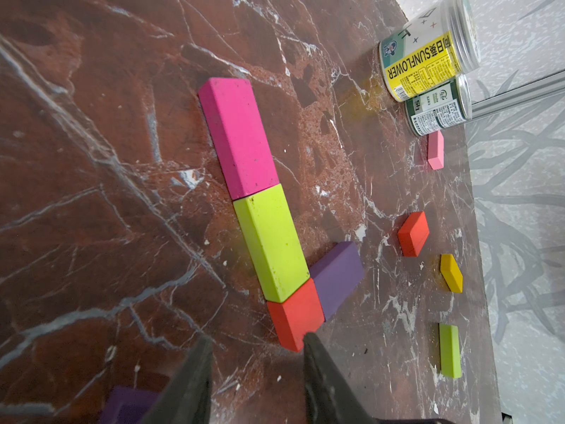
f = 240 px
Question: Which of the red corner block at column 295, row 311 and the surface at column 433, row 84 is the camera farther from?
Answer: The surface at column 433, row 84

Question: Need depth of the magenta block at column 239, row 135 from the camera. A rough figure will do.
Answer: 13 centimeters

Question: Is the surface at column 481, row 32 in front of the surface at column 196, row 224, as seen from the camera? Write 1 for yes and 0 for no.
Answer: 0

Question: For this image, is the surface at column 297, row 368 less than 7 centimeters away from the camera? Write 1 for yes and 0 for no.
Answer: 0

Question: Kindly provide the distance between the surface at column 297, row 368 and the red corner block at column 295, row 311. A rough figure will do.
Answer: 4 centimeters

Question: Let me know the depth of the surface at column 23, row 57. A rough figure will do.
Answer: 8 centimeters

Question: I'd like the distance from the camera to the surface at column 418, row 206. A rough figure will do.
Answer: 36 centimeters

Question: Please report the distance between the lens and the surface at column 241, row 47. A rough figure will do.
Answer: 16 centimeters

